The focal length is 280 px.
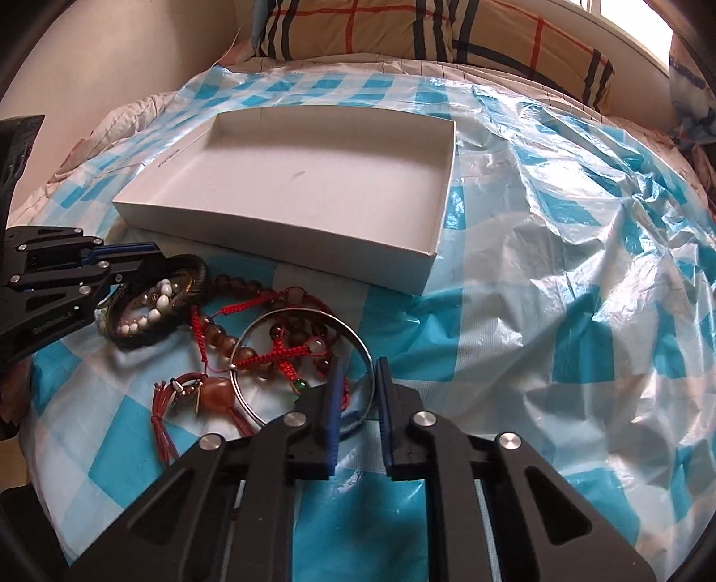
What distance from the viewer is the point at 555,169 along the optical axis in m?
0.21

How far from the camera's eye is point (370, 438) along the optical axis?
4.12 inches

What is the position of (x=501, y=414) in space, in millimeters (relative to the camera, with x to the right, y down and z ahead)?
(65, 53, 107)

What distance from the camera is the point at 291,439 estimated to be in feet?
0.22

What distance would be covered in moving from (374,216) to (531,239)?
4.13 inches

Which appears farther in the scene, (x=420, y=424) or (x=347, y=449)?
(x=347, y=449)

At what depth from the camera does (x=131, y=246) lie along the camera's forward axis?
5.13 inches

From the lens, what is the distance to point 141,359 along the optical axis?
0.397ft

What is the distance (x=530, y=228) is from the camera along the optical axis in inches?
5.44

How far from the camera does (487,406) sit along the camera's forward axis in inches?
4.34

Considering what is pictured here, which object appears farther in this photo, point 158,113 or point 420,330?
point 158,113

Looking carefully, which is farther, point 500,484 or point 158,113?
point 158,113

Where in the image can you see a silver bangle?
[264,327]

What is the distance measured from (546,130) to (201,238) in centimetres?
52.7

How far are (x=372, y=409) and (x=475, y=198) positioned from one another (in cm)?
16.5

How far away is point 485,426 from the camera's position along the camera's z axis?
4.22 inches

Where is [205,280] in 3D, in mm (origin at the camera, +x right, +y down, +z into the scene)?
(-93, -12, 146)

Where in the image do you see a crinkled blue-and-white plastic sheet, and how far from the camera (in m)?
(560,269), 0.121 m

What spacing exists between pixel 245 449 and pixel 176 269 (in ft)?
0.45
